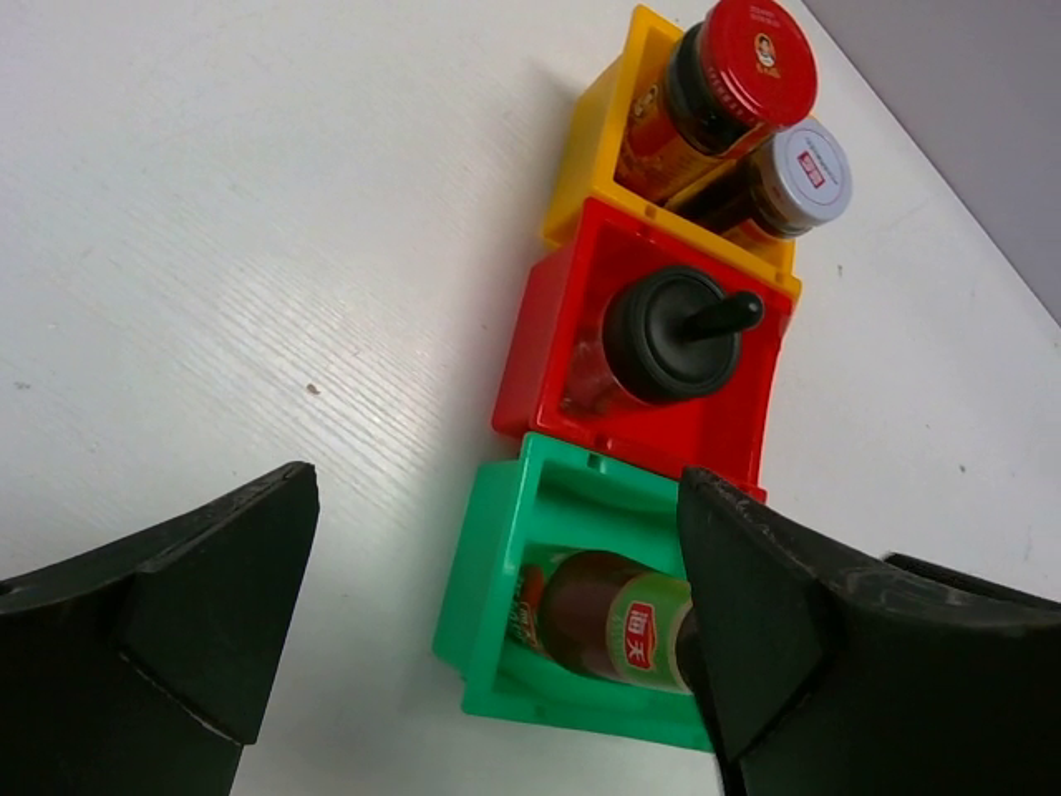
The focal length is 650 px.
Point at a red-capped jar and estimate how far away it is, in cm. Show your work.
Pixel: (738, 82)
Endpoints: (675, 48), (740, 157)
Size in the image = √((740 − 675)² + (157 − 48)²) = 127 px
Real size ≈ 5.8 cm
Distance = focal length × real size / size in the image = 650 × 5.8 / 127 = 29.7 cm
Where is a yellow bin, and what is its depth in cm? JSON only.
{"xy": [599, 123], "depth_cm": 33.7}
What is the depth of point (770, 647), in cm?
9.3
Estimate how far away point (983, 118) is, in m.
0.526
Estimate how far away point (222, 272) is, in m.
0.313
